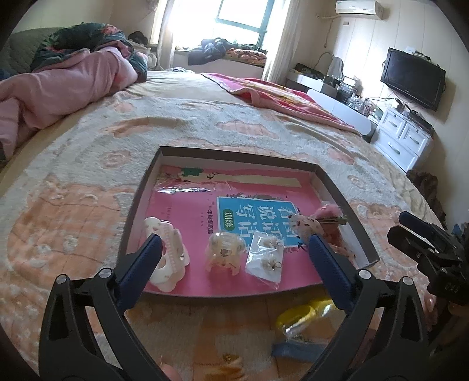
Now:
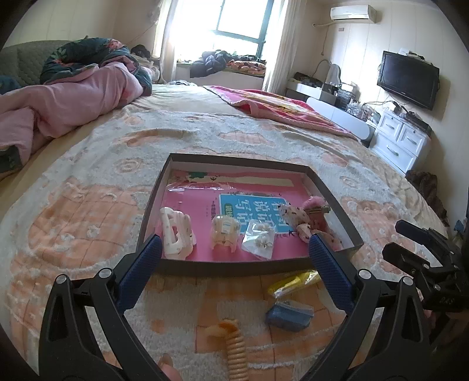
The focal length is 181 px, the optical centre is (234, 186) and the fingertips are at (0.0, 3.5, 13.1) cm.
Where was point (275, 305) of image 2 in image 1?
[285, 343]
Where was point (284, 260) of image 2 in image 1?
[296, 288]
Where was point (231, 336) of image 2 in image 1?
[233, 376]
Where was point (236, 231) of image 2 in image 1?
[240, 252]
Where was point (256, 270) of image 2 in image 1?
[262, 296]
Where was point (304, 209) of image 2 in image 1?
[317, 219]
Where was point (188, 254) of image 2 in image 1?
[179, 279]
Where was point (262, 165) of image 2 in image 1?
[266, 161]
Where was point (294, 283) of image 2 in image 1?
[309, 317]
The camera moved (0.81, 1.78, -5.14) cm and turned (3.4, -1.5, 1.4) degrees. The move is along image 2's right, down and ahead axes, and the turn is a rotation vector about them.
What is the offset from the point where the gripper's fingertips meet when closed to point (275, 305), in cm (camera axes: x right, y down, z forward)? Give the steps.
In image 1: (285, 343)
Lens distortion: too large to triangulate
Depth by eye ≈ 14.4 cm
Right of the camera ≈ 4.0 cm
Down from the camera ≈ 11.4 cm
From the fingertips = (right, down, depth) − fingertips = (4.0, 11.4, 14.4) − (0.0, 3.5, 13.1) = (4.0, 7.9, 1.3) cm
Would the fingertips close on that exact spot? no
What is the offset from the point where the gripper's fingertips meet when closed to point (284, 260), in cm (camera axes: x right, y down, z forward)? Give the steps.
In image 1: (296, 288)
Lens distortion: too large to triangulate
Depth by eye ≈ 17.9 cm
Right of the camera ≈ 5.4 cm
Down from the camera ≈ 7.9 cm
From the fingertips = (right, down, depth) − fingertips = (5.4, 7.9, 17.9) − (0.0, 3.5, 13.1) = (5.4, 4.4, 4.8) cm
Would the fingertips close on that exact spot? no
